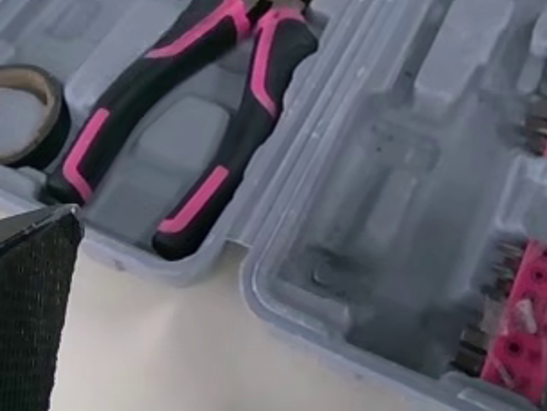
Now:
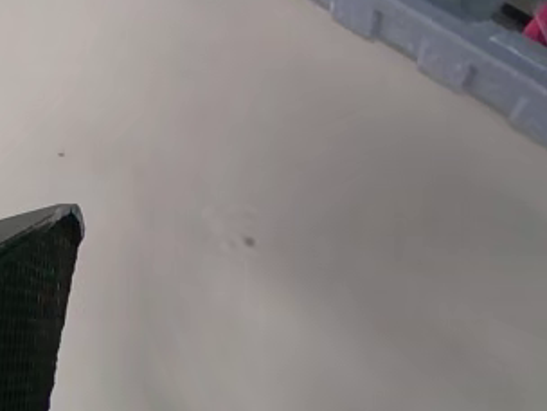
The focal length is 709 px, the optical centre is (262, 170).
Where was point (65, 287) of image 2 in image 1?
on the gripper
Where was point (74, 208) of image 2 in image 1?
on the gripper
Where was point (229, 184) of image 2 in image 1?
out of view
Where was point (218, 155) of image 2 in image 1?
out of view
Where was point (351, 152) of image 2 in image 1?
out of view
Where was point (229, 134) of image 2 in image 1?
out of view
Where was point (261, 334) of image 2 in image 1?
out of view
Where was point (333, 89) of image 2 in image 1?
out of view
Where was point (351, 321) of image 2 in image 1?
out of view
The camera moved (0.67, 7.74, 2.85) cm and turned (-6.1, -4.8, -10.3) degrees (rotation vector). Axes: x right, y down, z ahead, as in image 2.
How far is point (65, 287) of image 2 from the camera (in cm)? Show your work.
In image 1: it moves with the camera, so can't triangulate
Depth ≈ 9.7 cm
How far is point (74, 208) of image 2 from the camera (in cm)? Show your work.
In image 1: it moves with the camera, so can't triangulate
Depth ≈ 10.1 cm
